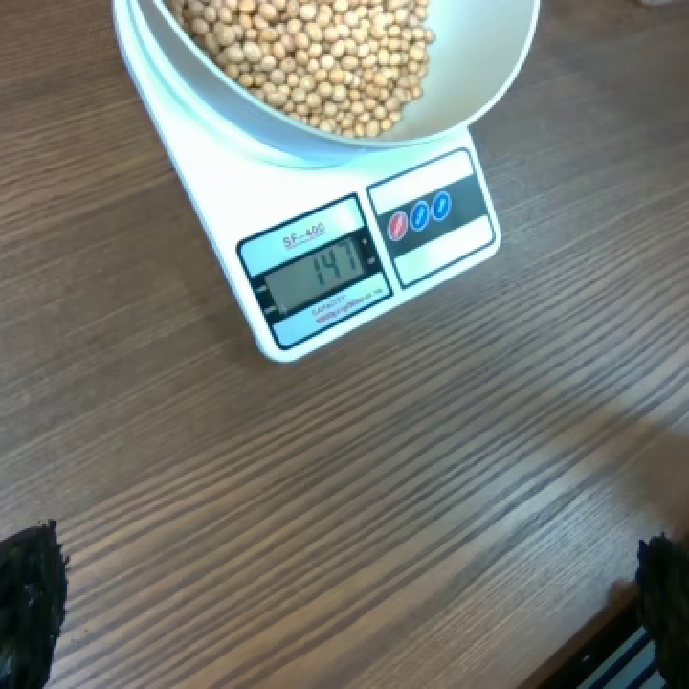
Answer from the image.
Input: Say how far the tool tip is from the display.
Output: About 21.8 cm.
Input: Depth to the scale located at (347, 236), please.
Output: About 30.3 cm.
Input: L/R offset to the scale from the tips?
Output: 1.0 cm to the left.
